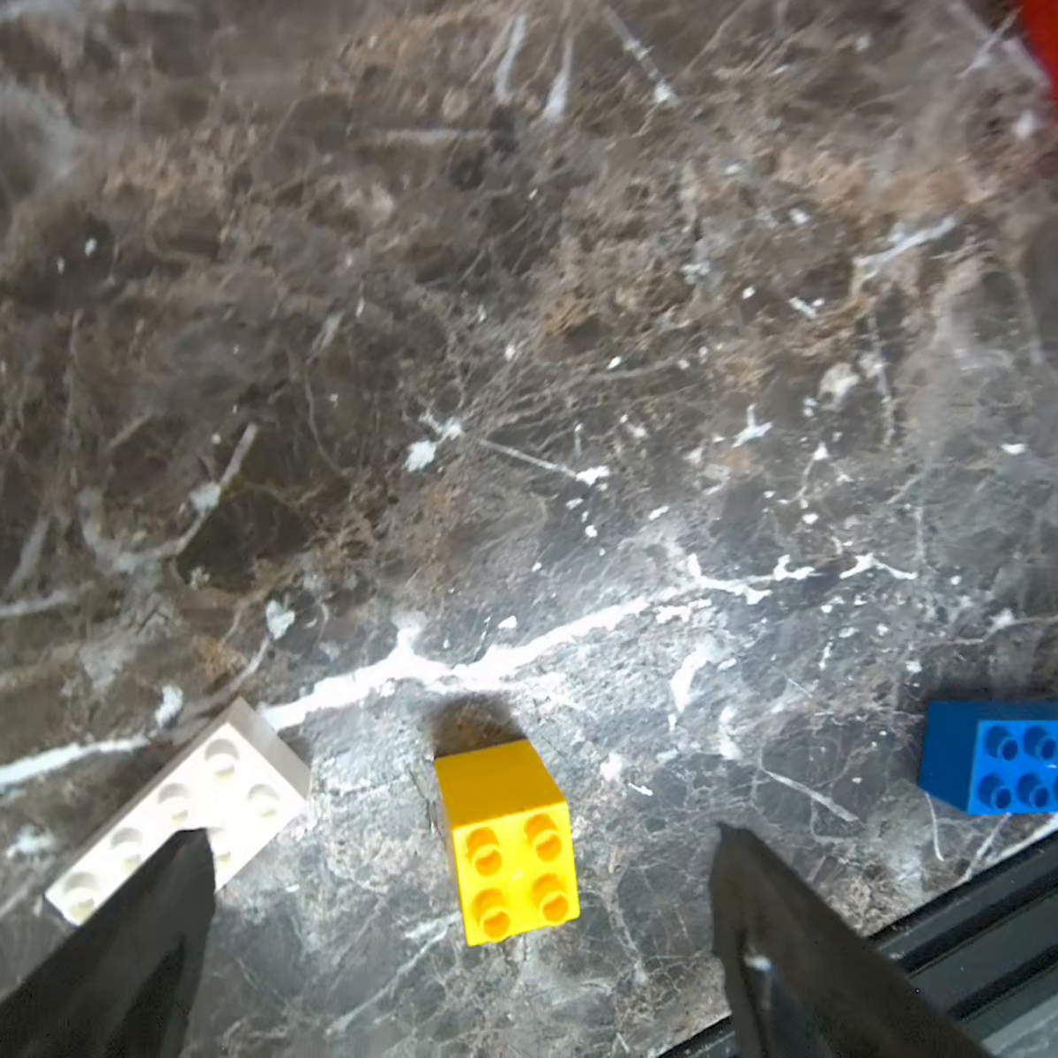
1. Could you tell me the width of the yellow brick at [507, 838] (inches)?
It's about 1.3 in across.
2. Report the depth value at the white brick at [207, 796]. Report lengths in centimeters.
Depth: 16.1 cm.
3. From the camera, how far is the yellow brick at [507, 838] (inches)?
The depth is 6.1 in.
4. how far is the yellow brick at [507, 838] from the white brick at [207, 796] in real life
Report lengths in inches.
That's roughly 3.2 in.
